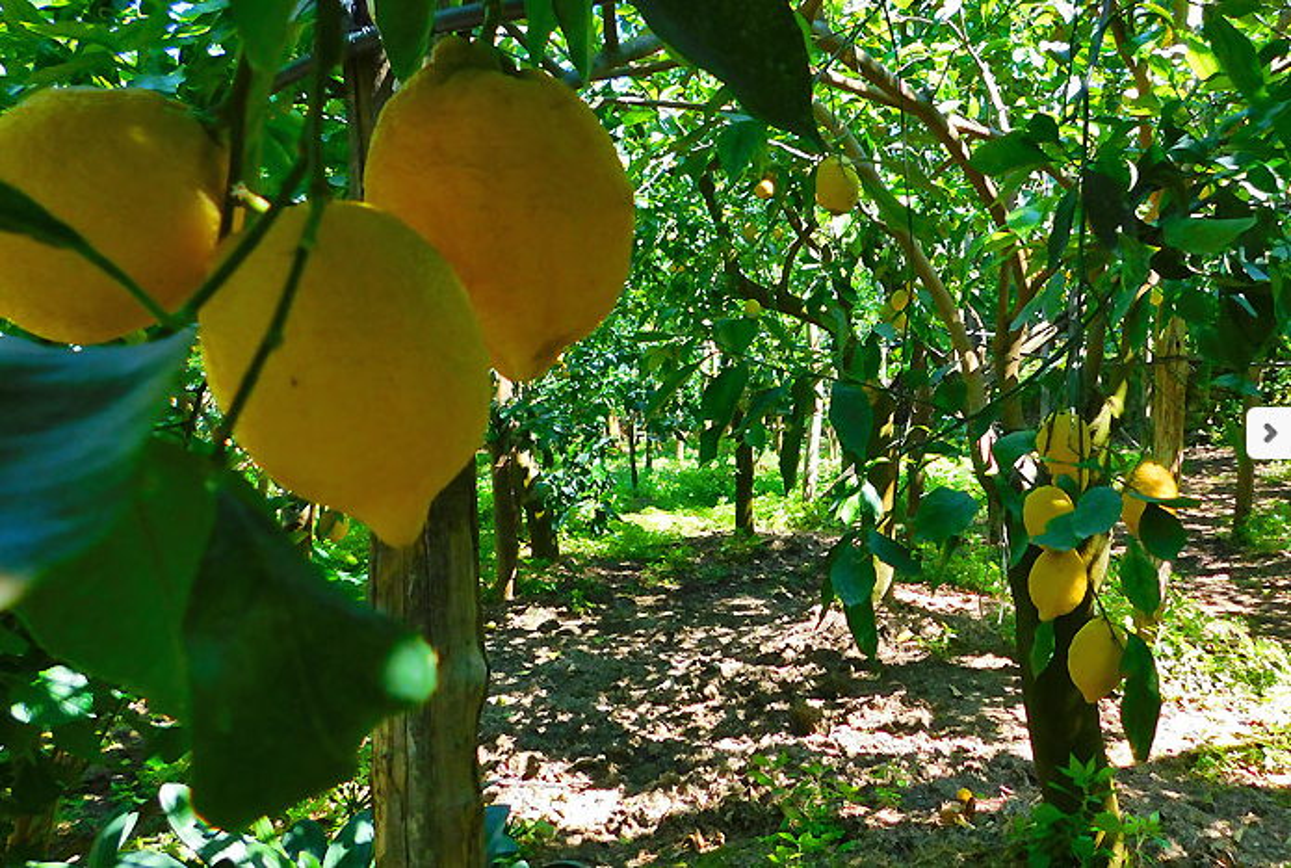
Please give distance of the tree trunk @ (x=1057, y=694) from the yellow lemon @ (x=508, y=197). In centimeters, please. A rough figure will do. 132 cm
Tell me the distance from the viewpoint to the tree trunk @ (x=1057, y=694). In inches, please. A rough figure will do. 59 in
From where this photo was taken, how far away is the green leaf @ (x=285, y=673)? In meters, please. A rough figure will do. 0.31 m
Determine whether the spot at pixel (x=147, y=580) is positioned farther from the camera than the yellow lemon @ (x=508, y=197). no
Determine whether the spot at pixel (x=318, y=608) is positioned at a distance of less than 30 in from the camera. yes
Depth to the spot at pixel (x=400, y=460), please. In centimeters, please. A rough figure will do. 35 cm
